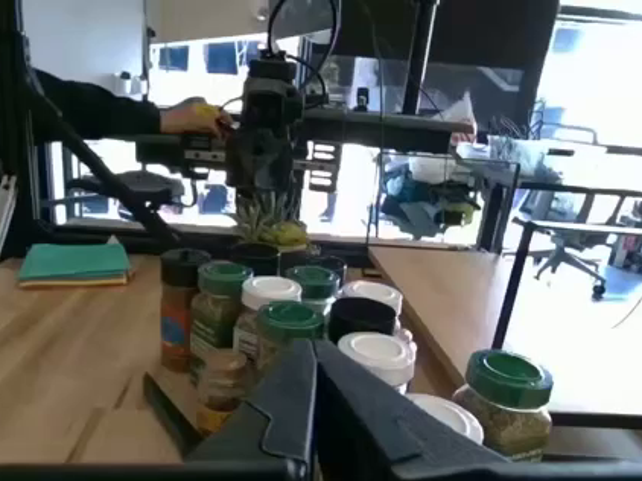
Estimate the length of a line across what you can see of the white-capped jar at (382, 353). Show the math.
Physical size ≈ 4.1 cm
Endpoints: (353, 333), (412, 374)
Apparent size = √((412 - 353)² + (374 - 333)²) = 72 px
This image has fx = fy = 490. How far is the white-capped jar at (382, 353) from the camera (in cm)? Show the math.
Depth = focal length · physical size / apparent size = 490 · 4.1 / 72 = 27.9 cm
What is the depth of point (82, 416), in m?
0.371
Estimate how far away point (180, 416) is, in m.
0.376
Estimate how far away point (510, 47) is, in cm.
269.5
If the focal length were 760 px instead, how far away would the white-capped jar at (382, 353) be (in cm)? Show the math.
Depth = focal length · physical size / apparent size = 760 · 4.1 / 72 = 43.3 cm
